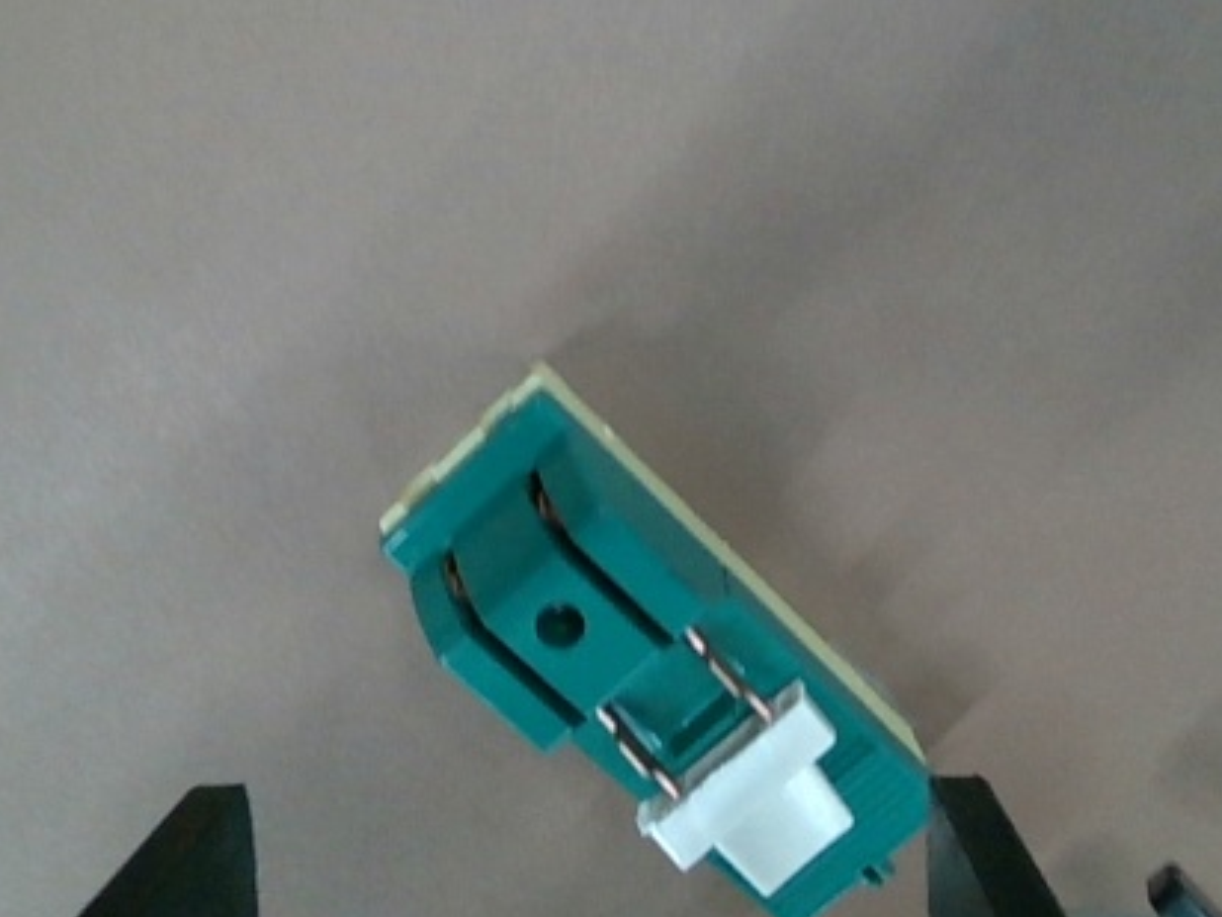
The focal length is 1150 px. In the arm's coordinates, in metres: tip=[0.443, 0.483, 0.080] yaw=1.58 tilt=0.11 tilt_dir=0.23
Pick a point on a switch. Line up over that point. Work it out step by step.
Switch: pixel (603, 586)
Going straight down, the gripper lands at: (598, 681)
Offset right in the picture ≈ 0.001 m
Offset up in the picture ≈ 0.016 m
Picture right, in the arm's axes = (cos(yaw), sin(yaw)) = (cos(1.58), sin(1.58)) = (-0.009, 1.000)
Picture up, in the arm's axes = (-sin(yaw), cos(yaw)) = (-1.000, -0.009)
Move = offset right * picture right + offset up * picture up = 0.001 * (-0.009, 1.000) + 0.016 * (-1.000, -0.009) = (-0.016, 0.001) m
Target = tip + move = (0.443, 0.483) + (-0.016, 0.001) = (0.427, 0.484) m
Length of the move = sqrt((-0.016)^2 + 0.001^2) = 0.016 m
Lined up before moving (within 0.02 m)? 0.016 < 0.02, so yes
